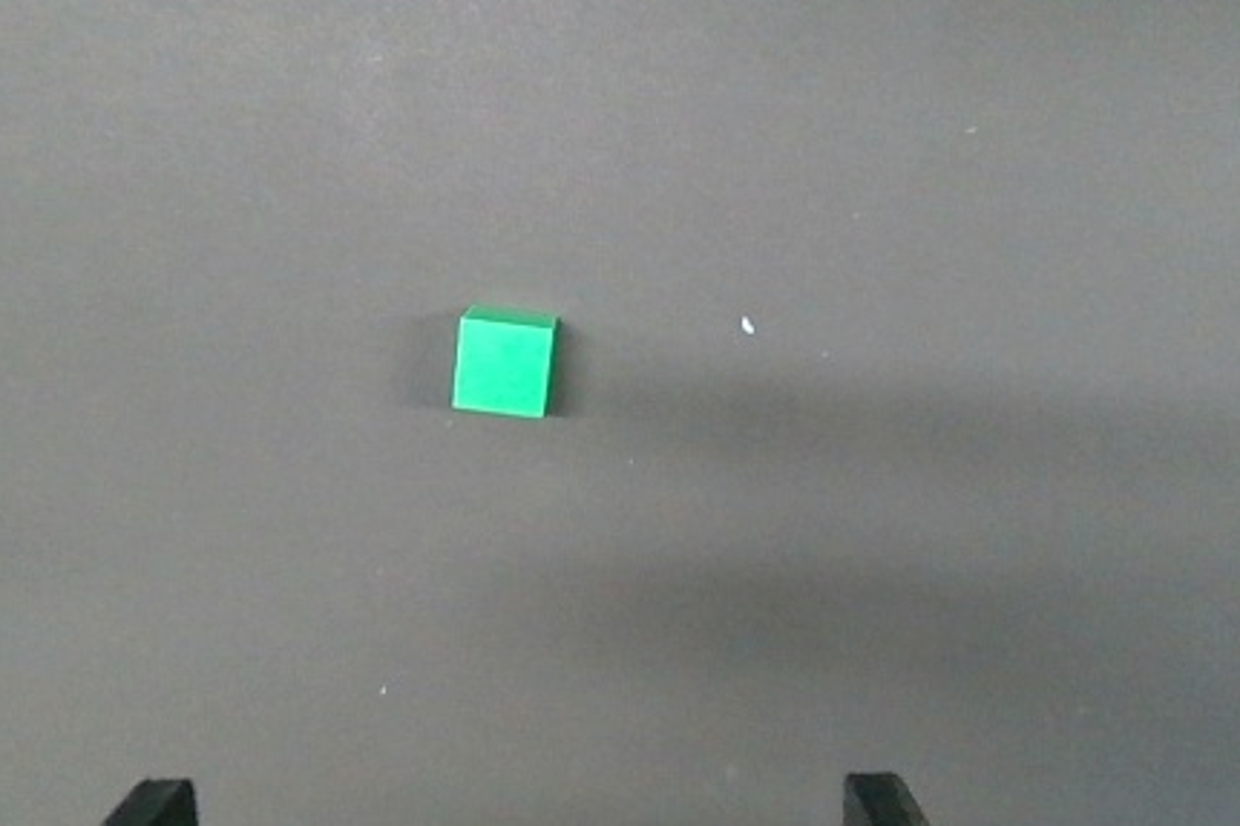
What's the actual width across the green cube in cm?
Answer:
It's about 3.7 cm across.
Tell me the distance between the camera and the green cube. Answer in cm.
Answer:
Approximately 42.7 cm.
